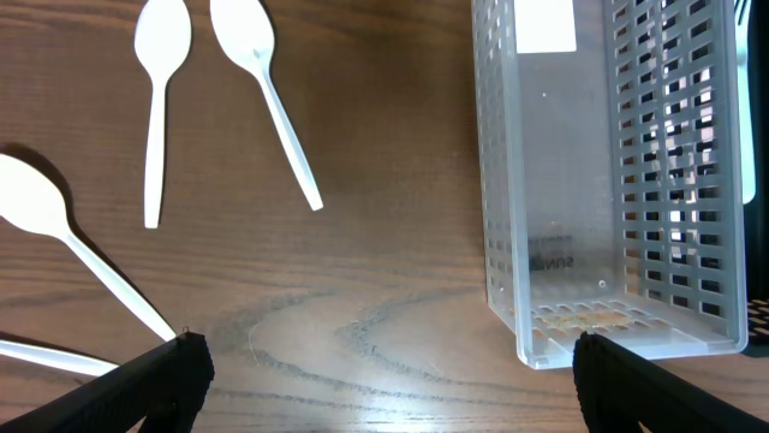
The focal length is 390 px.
Report the depth value at the white utensil handle at x=118, y=286. [centimetres] Tell me briefly.
Roughly 27cm.
To point the jaws dead-on at the white spoon at x=246, y=48, how much should they move horizontally and vertically in the gripper's own frame in centimetres? Answer in a sentence.
Translate 10cm to the left and 6cm up.
Under 14cm from my fingertips to the white basket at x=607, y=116?
no
Camera view: the white utensil handle at x=118, y=286 left or right of the gripper? Tell me briefly.
Should be left.
how much further does the gripper need to advance to be level with the white spoon at x=246, y=48
[centimetres] Tell me briefly.
23cm along the approach axis.
